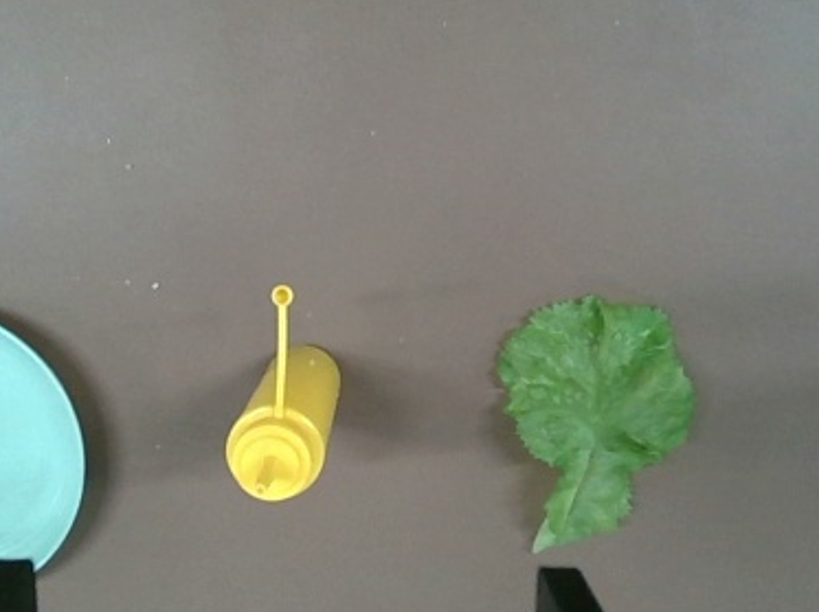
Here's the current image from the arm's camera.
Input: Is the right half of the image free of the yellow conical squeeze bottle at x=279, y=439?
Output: yes
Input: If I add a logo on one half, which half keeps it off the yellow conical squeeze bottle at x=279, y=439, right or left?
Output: right
